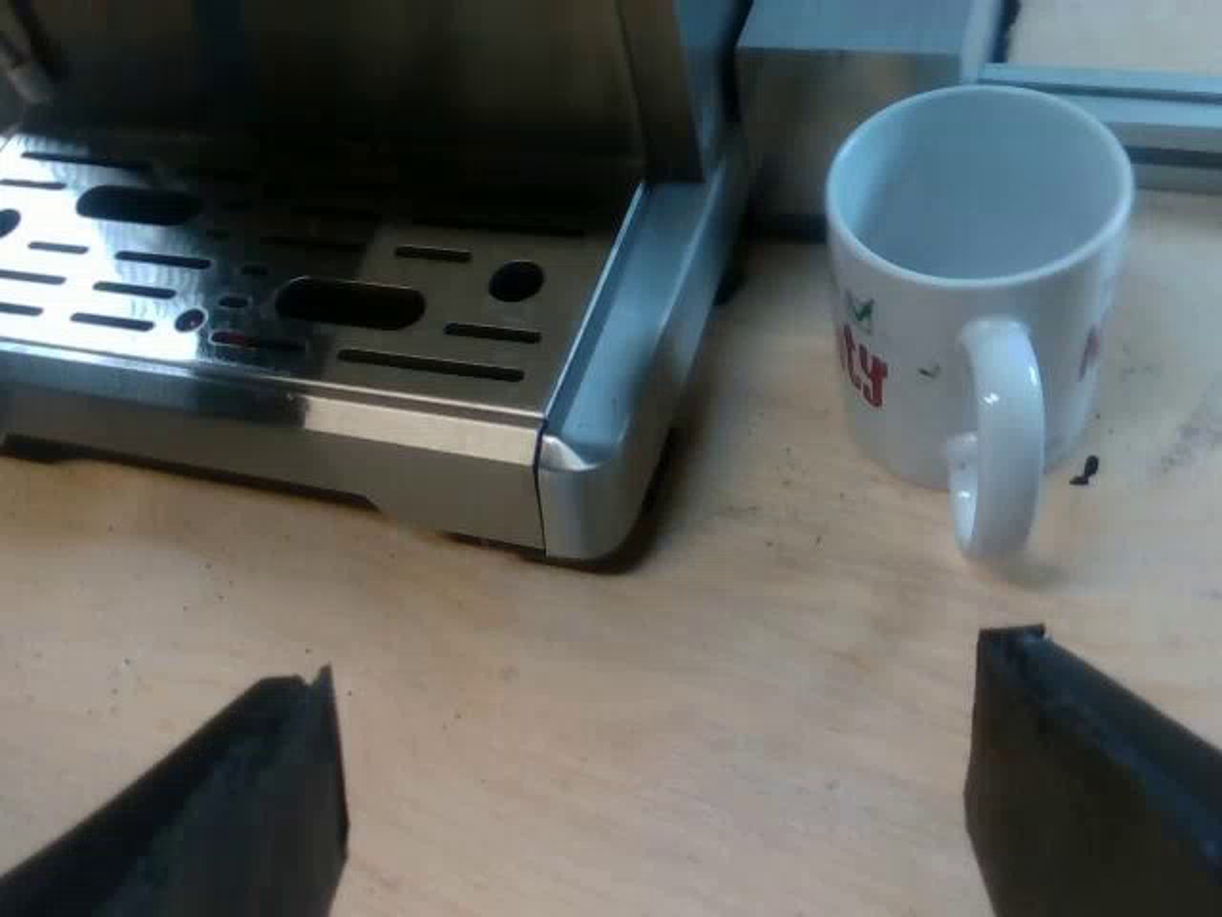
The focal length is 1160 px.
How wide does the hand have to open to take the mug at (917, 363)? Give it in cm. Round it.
8 centimeters
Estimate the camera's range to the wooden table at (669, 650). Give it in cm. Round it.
36 centimeters
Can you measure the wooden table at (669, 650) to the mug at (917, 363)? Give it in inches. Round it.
5 inches
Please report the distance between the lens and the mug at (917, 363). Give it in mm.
333 millimeters
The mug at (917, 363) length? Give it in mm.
123 millimeters
